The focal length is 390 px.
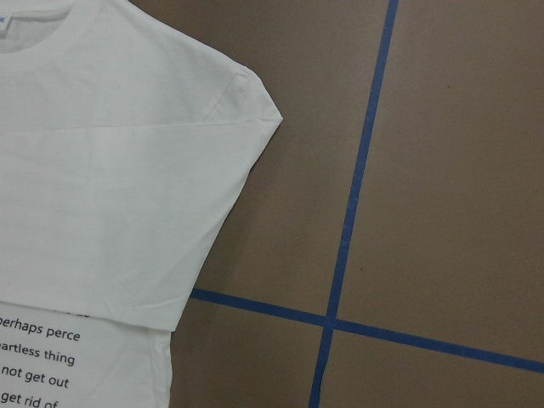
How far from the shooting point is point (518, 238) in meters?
0.395

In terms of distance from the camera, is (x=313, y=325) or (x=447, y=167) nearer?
(x=313, y=325)

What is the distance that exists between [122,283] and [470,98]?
40.1 cm

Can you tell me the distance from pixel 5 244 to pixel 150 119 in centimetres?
18.5

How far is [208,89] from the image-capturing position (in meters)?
0.412

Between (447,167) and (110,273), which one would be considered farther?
(447,167)

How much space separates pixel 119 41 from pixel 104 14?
1.38 inches

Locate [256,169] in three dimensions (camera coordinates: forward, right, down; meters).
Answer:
(0.402, -0.017, -0.034)

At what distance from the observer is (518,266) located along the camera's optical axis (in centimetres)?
39.0

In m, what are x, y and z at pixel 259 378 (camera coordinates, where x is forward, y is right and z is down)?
(0.370, -0.013, 0.166)

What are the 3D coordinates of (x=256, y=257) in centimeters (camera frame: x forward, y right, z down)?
(38.7, -1.7, 5.4)

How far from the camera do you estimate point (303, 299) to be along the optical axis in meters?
0.382

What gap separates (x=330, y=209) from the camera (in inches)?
15.59

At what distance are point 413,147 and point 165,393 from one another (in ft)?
1.118

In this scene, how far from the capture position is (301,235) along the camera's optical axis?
0.391 metres

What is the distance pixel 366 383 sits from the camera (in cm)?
37.1

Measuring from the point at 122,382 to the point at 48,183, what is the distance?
20.7 centimetres

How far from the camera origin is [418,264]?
1.276 feet

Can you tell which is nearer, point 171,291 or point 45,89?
point 171,291

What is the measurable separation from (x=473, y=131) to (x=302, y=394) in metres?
0.317

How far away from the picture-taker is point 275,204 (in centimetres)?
39.6
